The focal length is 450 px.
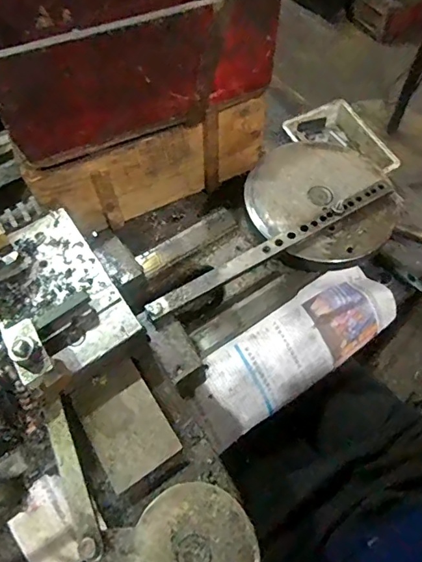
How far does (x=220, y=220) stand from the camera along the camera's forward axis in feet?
1.910

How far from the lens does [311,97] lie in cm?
231.7

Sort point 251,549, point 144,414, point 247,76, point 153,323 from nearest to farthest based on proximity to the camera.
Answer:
point 251,549 < point 144,414 < point 153,323 < point 247,76

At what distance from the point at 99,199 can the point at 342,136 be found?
0.447 m

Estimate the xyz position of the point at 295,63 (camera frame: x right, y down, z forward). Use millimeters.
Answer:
(446, -1150, 2293)

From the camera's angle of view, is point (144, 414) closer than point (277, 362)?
Yes

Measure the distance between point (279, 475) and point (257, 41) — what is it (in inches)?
21.38

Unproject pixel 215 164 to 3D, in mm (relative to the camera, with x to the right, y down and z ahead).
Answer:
(7, -187, 706)

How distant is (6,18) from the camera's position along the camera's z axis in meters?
0.621

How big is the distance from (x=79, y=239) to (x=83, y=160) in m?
0.159

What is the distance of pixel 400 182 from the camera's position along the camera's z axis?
177.2 centimetres

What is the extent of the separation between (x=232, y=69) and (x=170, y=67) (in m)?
0.087

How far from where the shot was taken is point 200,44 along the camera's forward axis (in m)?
0.514

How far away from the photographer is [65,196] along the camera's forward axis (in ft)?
2.036

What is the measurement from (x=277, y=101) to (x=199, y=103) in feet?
1.103

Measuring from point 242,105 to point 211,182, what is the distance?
14.7 cm

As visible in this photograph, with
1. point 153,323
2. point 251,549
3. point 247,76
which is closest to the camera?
point 251,549

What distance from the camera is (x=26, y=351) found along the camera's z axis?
36.9 centimetres

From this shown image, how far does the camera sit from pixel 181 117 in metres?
0.599

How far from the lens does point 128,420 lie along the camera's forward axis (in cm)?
43.6

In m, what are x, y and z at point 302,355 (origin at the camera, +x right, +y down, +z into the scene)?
(0.120, 0.096, 0.604)

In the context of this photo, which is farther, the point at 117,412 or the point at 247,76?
the point at 247,76

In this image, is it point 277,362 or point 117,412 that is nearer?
point 117,412
